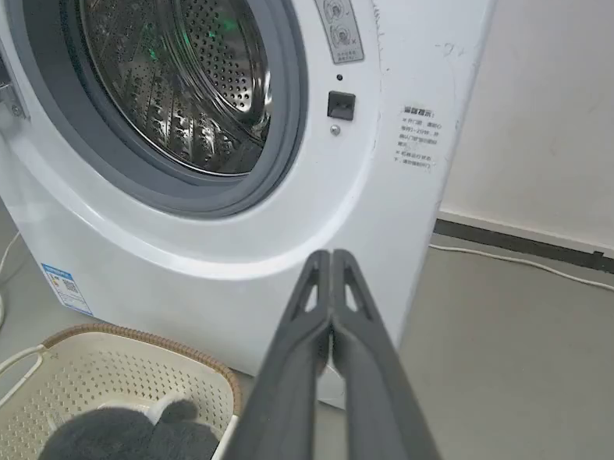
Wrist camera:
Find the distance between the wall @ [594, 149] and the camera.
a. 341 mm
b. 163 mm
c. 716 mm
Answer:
c. 716 mm
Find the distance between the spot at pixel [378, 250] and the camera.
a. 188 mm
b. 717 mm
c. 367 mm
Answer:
c. 367 mm
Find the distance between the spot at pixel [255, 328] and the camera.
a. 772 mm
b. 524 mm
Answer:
b. 524 mm
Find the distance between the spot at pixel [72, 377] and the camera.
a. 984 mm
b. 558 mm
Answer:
b. 558 mm
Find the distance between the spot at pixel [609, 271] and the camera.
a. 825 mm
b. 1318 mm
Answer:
a. 825 mm
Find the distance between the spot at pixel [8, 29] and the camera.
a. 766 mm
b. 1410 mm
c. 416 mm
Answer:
c. 416 mm
